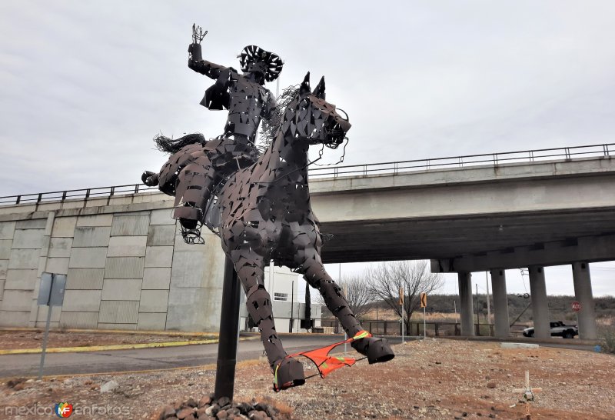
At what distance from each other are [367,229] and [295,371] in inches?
744

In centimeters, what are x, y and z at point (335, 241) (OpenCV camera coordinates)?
(175, 199, 2528)

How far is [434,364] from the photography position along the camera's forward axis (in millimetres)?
12195

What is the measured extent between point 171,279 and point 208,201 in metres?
16.1

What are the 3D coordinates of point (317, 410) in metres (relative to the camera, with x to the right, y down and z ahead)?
(0.15, 3.20, 6.46)

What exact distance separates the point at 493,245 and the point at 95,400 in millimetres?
26070

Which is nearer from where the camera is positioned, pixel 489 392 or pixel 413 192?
pixel 489 392

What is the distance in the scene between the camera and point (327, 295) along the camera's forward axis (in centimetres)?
378

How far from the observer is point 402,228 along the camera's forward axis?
2123cm

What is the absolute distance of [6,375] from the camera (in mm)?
9070

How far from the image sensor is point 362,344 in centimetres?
337

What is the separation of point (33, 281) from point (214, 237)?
1127 cm

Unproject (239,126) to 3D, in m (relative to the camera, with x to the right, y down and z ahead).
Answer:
(-0.88, -1.08, 5.22)

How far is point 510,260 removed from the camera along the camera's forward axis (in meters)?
29.0

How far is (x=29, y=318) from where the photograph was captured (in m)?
21.7

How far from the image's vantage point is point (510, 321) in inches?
2675

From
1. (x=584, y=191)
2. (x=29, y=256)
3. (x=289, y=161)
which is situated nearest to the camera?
(x=289, y=161)

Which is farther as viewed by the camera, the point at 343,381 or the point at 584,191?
the point at 584,191

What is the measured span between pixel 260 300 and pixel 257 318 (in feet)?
0.49

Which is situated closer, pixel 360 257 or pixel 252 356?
pixel 252 356

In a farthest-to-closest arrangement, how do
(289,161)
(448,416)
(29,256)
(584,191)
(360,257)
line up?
(360,257)
(29,256)
(584,191)
(448,416)
(289,161)

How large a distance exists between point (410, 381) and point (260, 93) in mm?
7361

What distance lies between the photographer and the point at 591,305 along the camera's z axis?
25359 mm
